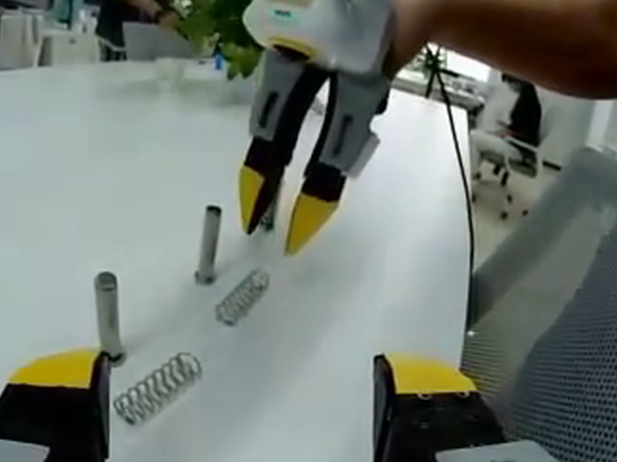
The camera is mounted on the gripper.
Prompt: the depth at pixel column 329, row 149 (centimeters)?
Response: About 24.4 cm.

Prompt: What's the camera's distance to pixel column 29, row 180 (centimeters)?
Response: About 34.5 cm.

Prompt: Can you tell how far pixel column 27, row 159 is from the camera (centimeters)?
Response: About 38.6 cm.

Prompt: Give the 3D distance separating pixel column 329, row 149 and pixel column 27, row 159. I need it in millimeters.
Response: About 376 mm.

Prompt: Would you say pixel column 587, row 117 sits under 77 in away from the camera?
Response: No.

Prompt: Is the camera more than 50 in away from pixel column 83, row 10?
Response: Yes.

